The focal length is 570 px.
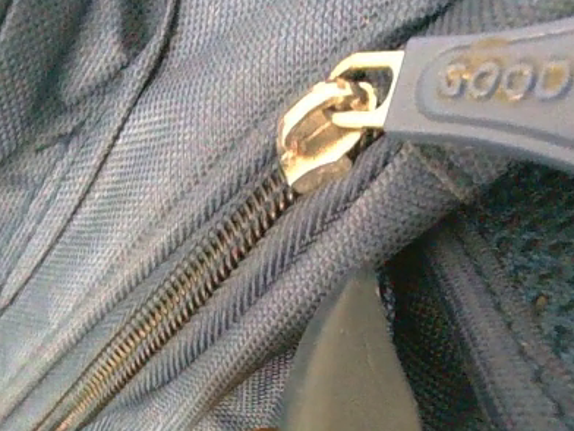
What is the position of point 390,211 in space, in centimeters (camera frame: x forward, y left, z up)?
(7.2, -1.3, 0.0)

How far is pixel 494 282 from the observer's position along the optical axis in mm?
69

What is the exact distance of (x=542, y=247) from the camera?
6.9 centimetres

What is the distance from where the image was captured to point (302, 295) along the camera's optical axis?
7.8 cm

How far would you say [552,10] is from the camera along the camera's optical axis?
0.213ft

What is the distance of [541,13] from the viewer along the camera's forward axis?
6.6cm

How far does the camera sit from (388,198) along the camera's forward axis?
0.236ft

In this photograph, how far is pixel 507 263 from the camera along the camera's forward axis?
0.070 meters

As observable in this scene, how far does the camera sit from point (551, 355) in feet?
0.202

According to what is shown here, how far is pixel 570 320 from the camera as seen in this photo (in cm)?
6.2
